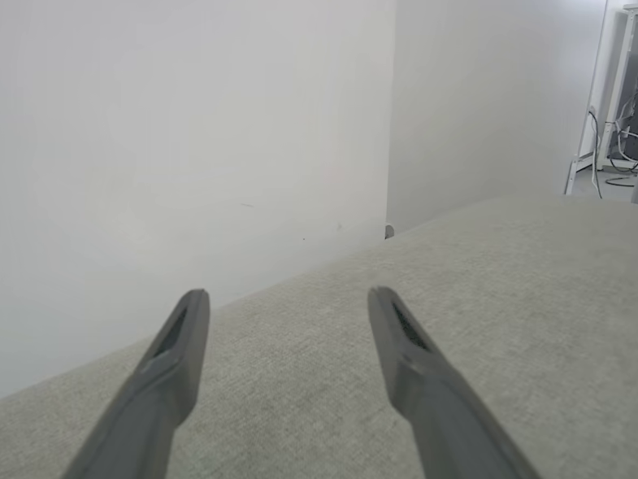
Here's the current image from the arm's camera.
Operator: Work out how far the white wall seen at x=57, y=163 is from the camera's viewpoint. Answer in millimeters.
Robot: Its depth is about 319 millimeters.
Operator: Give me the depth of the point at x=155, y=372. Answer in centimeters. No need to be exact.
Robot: The depth is 7 centimeters.
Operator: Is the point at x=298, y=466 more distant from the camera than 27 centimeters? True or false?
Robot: False
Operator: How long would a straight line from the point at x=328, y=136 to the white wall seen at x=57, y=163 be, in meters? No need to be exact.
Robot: ~0.32 meters
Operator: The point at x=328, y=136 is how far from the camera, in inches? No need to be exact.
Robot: The point at x=328, y=136 sits about 21 inches away.
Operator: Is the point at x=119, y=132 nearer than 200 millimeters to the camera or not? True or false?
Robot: False
